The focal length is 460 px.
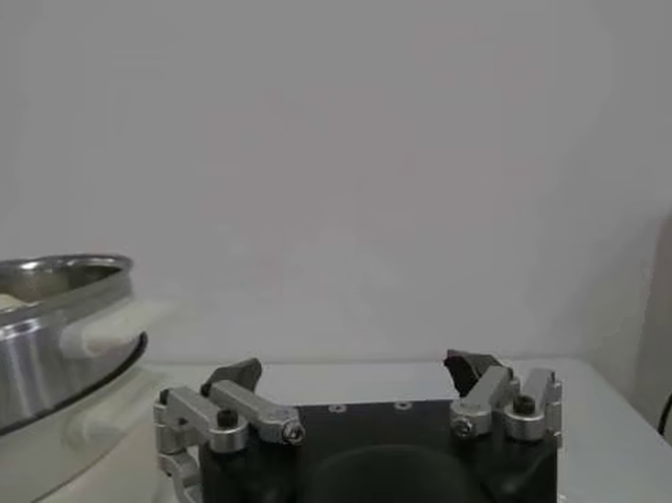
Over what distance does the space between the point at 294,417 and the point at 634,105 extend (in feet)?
2.049

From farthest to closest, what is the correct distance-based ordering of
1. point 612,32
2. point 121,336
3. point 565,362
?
point 565,362
point 612,32
point 121,336

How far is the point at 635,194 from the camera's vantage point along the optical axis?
1.962 ft

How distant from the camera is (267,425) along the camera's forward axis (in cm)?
14.5

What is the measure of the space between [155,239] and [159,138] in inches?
5.61

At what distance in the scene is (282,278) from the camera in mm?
654

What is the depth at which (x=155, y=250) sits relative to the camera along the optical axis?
65.4 cm

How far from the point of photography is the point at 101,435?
0.302m

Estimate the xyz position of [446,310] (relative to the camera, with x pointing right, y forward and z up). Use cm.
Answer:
(15.9, 65.2, -8.5)

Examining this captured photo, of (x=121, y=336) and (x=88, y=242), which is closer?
(x=121, y=336)

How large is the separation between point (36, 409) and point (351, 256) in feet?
1.393

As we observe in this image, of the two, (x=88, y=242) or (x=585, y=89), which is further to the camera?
(x=88, y=242)

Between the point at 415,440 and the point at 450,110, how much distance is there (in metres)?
0.520

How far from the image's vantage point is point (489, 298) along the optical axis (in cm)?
64.4

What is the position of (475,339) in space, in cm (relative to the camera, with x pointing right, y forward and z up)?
(20.3, 66.1, -12.9)

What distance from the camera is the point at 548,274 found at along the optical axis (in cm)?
63.0

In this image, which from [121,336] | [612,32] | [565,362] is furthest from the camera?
[565,362]

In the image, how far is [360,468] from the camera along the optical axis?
0.418 feet

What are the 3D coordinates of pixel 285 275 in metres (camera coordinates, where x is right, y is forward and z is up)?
(-0.073, 0.652, -0.034)

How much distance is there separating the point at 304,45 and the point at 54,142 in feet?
1.208

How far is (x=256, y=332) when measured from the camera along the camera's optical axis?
678mm

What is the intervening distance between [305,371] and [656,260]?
51.0 cm

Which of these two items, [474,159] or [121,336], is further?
[474,159]
